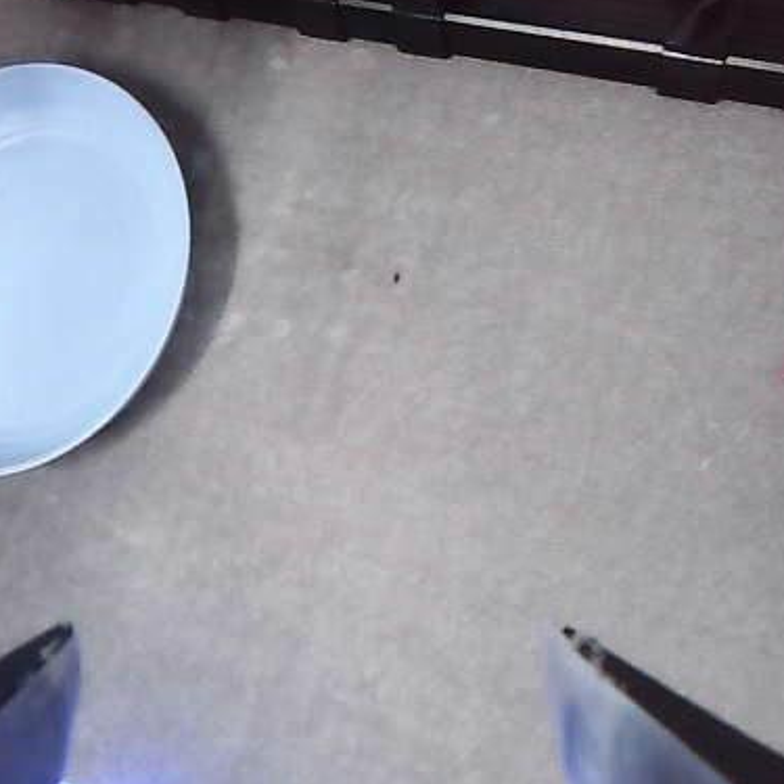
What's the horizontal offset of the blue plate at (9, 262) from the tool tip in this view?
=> Left 15.7 cm.
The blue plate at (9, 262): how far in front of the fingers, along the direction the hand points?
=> 35.6 cm.
